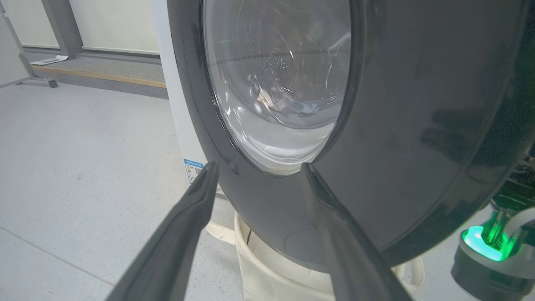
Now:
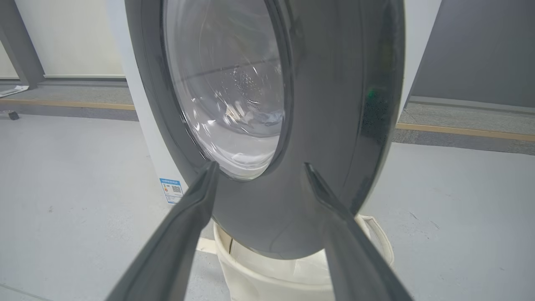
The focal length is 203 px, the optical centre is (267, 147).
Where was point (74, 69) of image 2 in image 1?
[111, 42]
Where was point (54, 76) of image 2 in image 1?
[92, 48]
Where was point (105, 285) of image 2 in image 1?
[124, 256]
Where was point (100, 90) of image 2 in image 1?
[133, 66]
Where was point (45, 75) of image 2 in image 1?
[83, 47]
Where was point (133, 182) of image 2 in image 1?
[158, 159]
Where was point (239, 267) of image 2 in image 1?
[259, 265]
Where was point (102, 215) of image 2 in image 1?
[126, 188]
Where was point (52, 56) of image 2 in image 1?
[91, 28]
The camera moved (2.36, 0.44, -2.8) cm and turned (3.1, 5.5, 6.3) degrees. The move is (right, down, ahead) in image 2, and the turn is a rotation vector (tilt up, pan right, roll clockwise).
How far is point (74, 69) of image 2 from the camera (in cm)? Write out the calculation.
Match in image 1: (111, 42)
Lens distortion: too large to triangulate
Depth ≈ 136.0 cm
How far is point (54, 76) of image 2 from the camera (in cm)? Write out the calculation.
Match in image 1: (92, 48)
Lens distortion: too large to triangulate
Depth ≈ 141.2 cm
